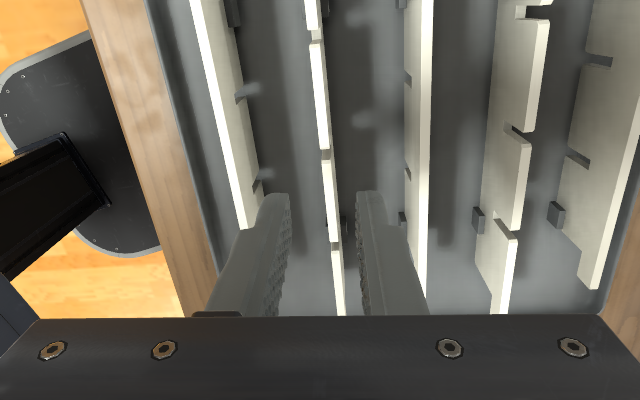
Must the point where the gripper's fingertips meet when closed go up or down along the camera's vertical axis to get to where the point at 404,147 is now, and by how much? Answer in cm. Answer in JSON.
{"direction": "up", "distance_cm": 3.9}

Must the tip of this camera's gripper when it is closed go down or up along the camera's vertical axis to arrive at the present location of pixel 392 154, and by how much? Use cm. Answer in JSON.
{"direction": "up", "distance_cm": 3.5}

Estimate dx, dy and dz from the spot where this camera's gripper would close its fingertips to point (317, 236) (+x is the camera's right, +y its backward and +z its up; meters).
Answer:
(-0.003, -0.116, -0.021)

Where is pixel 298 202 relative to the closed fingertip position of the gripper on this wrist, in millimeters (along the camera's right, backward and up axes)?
(-16, -105, 4)

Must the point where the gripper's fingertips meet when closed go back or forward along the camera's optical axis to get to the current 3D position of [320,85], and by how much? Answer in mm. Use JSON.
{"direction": "forward", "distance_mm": 20}

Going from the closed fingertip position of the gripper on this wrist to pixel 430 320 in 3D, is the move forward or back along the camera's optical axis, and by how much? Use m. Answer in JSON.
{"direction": "back", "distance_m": 0.090}

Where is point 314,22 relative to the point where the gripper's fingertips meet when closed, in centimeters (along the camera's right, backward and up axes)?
(-0.4, -0.8, 8.4)

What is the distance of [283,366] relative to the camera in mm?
66

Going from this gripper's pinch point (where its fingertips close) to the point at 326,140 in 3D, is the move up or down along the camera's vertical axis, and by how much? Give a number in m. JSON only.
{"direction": "up", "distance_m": 0.035}

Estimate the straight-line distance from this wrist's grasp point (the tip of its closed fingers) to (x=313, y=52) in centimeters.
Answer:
7.4

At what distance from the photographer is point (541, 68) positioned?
0.177 meters

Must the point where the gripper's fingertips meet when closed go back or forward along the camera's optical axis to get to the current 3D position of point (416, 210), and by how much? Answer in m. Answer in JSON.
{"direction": "forward", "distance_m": 0.056}

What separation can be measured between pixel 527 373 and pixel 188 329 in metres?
0.060

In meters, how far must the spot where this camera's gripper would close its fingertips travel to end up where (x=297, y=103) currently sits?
0.099

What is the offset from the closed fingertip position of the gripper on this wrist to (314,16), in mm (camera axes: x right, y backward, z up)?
(-4, -7, 86)

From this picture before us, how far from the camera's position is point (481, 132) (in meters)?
0.242

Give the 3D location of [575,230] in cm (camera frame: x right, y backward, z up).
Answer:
(15.7, -24.1, -1.9)

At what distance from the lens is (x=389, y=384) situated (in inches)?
2.43

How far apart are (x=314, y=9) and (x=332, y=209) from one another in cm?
9.9

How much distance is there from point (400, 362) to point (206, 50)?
0.162 metres
